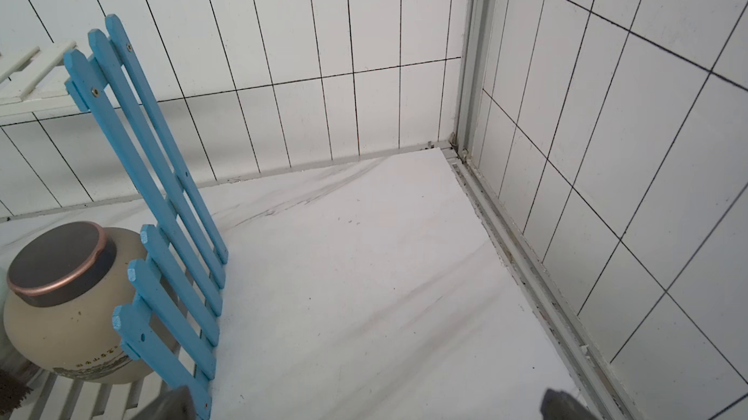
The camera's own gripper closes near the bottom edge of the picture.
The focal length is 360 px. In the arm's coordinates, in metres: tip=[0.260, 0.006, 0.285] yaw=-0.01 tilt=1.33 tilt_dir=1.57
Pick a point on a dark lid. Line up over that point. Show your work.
Dark lid: pixel (65, 260)
Going straight down, the gripper lands: below the image
Error right in the image ≈ -0.249 m
Error up in the image ≈ 0.152 m
Image right, in the arm's axes = (cos(yaw), sin(yaw)) = (cos(-0.01), sin(-0.01)) = (1.000, -0.010)
Image up, in the arm's axes = (-sin(yaw), cos(yaw)) = (0.010, 1.000)
Move = error right * image right + error up * image up = -0.249 * (1.000, -0.010) + 0.152 * (0.010, 1.000) = (-0.247, 0.154) m
Target = tip + move = (0.260, 0.006) + (-0.247, 0.154) = (0.013, 0.160) m
Distance to move = sqrt((-0.247)^2 + 0.154^2) = 0.291 m
Already lined up (within 0.02 m)? 0.291 >= 0.02, so no
